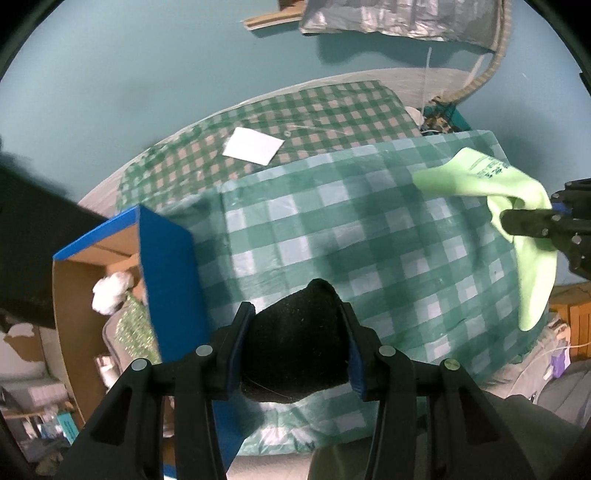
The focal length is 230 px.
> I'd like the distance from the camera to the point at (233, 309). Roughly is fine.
Depth: 0.26m.
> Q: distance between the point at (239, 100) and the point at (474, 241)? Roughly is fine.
It comes to 0.79m.
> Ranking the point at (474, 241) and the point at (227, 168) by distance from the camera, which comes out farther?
The point at (227, 168) is the more distant one.
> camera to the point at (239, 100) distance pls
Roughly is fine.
The depth is 0.66m.
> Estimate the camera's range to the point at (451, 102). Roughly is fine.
0.82m from the camera.
